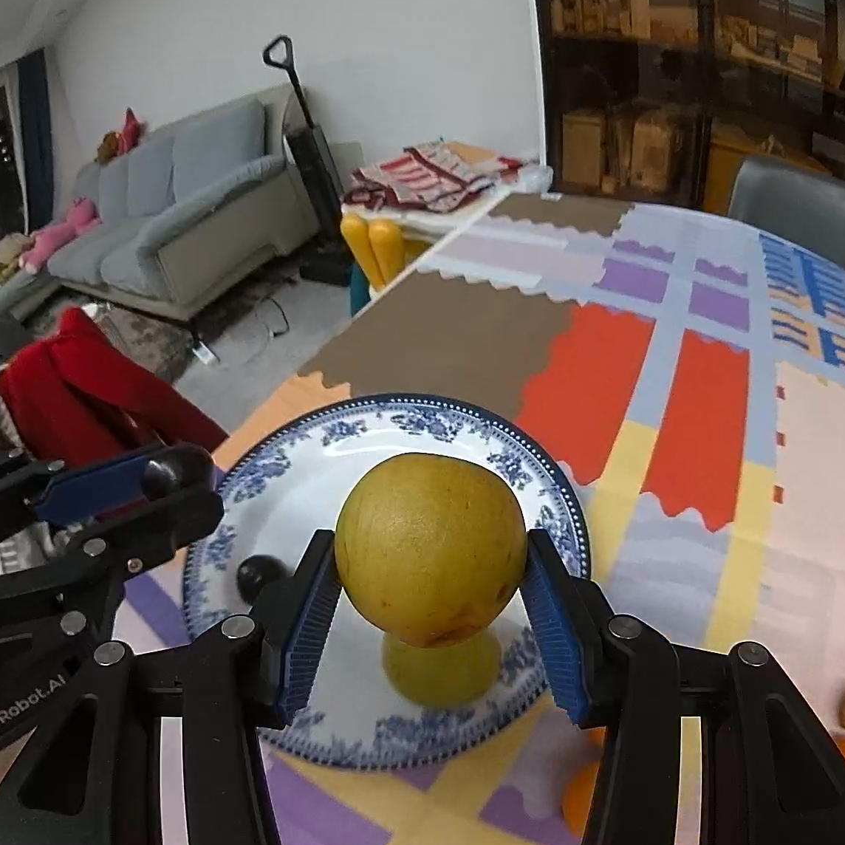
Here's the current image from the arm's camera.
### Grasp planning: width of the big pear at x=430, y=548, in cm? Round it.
5 cm

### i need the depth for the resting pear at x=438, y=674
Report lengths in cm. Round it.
15 cm

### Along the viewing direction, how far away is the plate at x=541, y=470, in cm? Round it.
24 cm

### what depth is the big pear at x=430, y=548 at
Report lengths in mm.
97 mm

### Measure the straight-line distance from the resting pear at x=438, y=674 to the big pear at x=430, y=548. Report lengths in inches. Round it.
3 in

